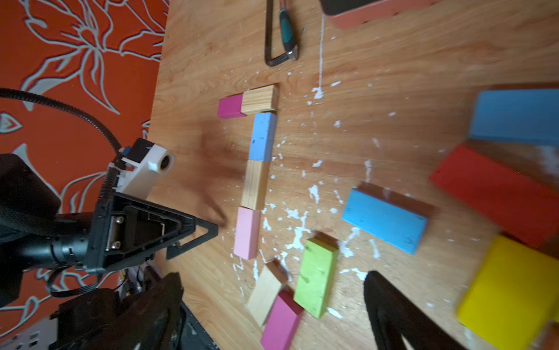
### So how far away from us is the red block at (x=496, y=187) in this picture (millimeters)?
122 mm

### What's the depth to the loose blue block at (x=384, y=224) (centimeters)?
16.0 cm

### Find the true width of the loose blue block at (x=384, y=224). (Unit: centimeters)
2.8 cm

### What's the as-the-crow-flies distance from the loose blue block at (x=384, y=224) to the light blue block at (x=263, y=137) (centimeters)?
16.6 cm

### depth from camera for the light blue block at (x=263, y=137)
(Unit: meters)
0.259 m

